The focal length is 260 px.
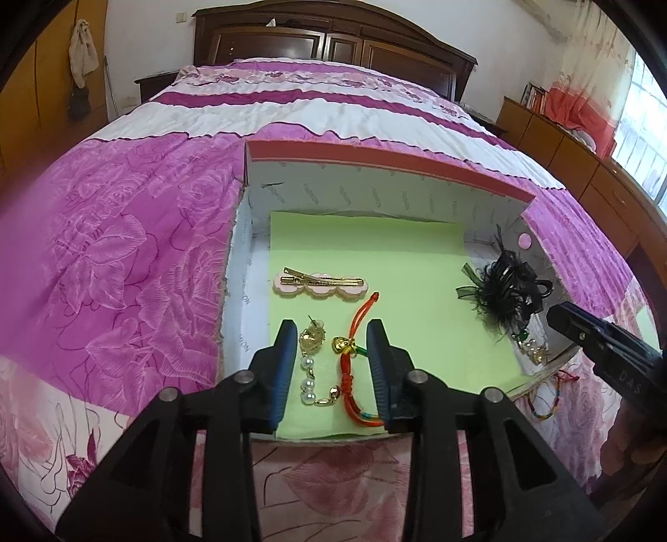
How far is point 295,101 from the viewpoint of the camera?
1.786 feet

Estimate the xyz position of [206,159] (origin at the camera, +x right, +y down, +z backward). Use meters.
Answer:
(-0.151, -0.133, -0.271)

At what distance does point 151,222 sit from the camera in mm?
185

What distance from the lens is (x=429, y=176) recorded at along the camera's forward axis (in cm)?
18.1

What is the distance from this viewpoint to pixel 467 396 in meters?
0.07

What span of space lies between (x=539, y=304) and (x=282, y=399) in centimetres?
21.8

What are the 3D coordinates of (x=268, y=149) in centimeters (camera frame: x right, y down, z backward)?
(-3.9, -7.5, -14.9)

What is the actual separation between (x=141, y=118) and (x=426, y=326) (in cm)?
68.0

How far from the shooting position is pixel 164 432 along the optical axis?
0.160 feet

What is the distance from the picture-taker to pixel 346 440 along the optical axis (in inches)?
3.31

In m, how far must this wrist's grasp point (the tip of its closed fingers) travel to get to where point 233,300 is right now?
0.06

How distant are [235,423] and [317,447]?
0.08 meters

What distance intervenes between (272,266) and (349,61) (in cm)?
172.4

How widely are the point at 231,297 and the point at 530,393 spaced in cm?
23.9

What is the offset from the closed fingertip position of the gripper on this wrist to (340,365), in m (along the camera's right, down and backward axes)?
(0.007, 0.023, -0.013)

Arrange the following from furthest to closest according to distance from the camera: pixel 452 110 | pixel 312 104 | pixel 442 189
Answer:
pixel 452 110 → pixel 312 104 → pixel 442 189

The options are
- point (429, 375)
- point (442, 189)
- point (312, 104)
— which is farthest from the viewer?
point (312, 104)

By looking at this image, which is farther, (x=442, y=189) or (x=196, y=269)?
(x=442, y=189)

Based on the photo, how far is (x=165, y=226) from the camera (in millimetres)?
189

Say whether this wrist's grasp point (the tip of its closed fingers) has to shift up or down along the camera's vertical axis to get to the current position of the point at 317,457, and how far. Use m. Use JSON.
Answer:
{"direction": "down", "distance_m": 0.069}

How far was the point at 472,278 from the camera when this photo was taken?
0.705ft

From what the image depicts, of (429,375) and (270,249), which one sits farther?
(270,249)

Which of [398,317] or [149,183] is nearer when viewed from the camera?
[398,317]

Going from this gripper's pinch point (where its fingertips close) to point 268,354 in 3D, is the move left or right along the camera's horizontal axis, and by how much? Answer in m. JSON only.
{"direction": "left", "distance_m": 0.023}

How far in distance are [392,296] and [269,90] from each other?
80.7 centimetres

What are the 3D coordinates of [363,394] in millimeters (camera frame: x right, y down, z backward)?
(20, 76, -139)

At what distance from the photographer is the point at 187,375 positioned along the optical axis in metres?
0.12
